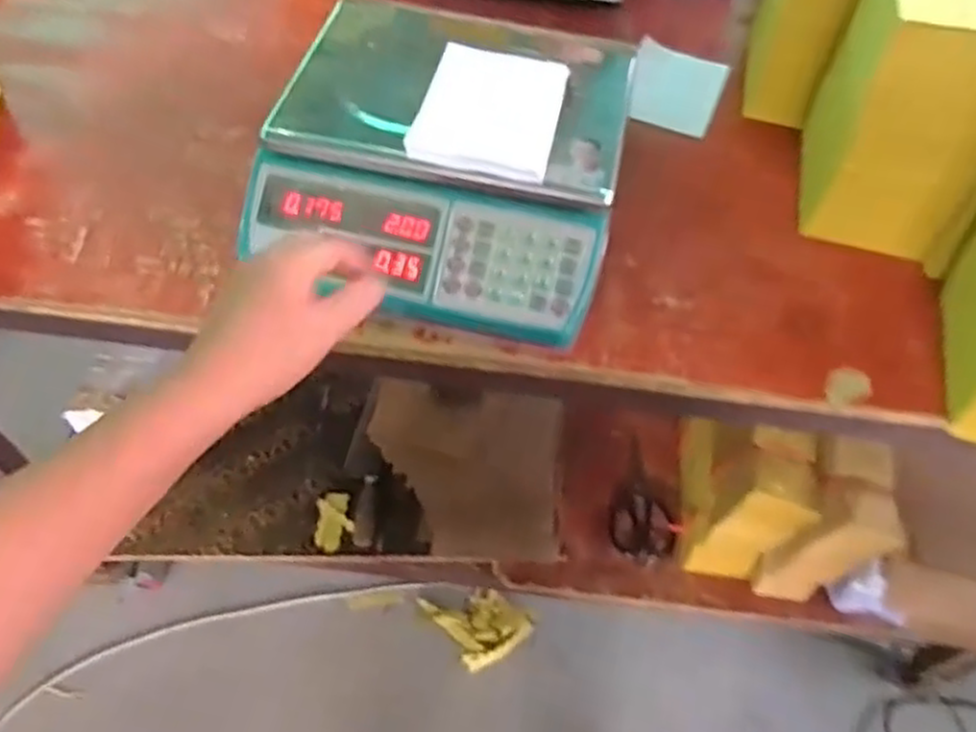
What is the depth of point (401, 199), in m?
0.61
